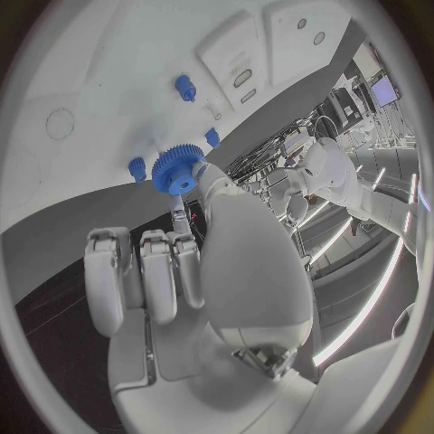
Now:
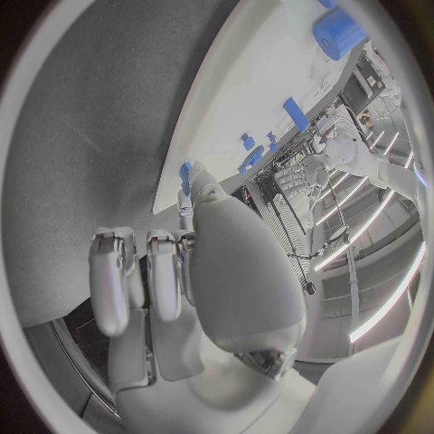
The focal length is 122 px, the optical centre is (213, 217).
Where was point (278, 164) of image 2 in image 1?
[235, 181]
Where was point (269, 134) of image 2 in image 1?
[180, 80]
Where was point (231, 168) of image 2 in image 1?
[97, 167]
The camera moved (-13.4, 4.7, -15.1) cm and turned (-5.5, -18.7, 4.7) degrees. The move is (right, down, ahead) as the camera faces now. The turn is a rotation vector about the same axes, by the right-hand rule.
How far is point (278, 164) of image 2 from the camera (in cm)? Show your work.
Same point in image 1: (235, 181)
Lens distortion: too large to triangulate
Depth ~ 75.0 cm
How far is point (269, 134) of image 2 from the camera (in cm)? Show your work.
Same point in image 1: (180, 80)
Lens distortion: too large to triangulate
Depth ~ 22.3 cm
